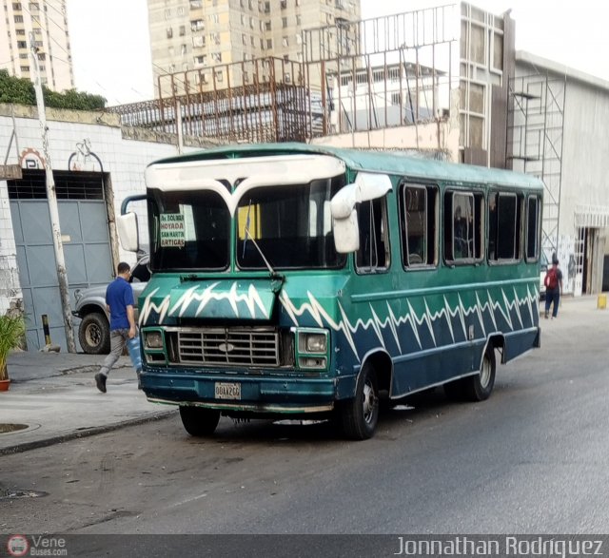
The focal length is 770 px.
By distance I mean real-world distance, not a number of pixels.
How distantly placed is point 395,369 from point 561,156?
27.8 m

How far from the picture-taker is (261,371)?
7625mm

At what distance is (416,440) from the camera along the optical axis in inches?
320

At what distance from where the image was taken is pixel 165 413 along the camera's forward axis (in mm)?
10156

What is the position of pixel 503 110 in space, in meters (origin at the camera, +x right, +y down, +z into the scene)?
(8.22, -6.95, 31.94)

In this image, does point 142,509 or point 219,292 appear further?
point 219,292

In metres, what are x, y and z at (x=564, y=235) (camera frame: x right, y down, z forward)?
(11.73, -1.97, 34.91)

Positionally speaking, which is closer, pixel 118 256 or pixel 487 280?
pixel 487 280

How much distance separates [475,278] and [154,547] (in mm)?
6454

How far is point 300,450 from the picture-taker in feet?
25.7

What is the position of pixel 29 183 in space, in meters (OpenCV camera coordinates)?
(-6.15, -2.13, 17.30)

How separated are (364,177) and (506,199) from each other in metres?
4.01

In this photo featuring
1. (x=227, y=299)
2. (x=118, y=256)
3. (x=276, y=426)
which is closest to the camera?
(x=227, y=299)

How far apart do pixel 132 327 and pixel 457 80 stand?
67.7ft

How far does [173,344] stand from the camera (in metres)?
8.05

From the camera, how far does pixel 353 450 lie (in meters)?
7.73

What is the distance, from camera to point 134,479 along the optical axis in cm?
691

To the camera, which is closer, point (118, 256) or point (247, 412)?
point (247, 412)

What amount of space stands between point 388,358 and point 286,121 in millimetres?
25566

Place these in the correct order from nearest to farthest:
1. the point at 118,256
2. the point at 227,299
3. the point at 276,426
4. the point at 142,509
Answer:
the point at 142,509, the point at 227,299, the point at 276,426, the point at 118,256

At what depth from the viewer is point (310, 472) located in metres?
6.88

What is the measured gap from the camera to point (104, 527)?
5.54 m

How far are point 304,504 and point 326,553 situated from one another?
3.46 ft
